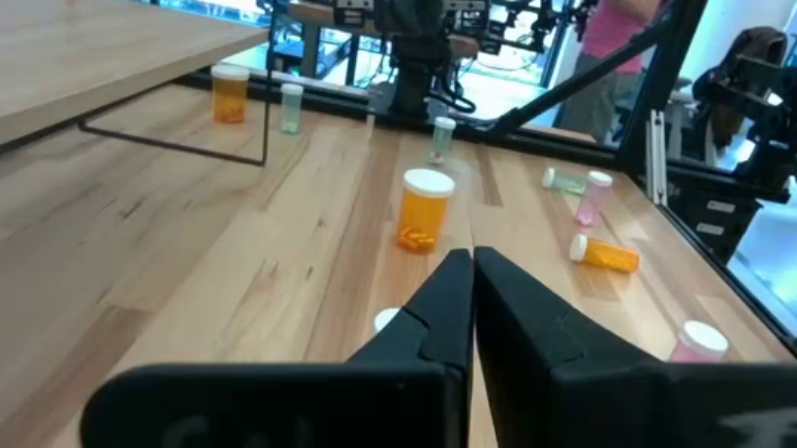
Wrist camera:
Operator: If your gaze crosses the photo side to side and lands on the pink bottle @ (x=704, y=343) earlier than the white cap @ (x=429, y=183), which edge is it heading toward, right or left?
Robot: left
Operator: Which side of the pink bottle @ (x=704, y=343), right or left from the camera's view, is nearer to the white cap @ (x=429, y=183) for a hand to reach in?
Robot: left
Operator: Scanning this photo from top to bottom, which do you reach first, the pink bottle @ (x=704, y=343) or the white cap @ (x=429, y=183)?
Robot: the white cap
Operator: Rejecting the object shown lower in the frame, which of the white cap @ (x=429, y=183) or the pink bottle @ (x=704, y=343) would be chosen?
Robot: the white cap
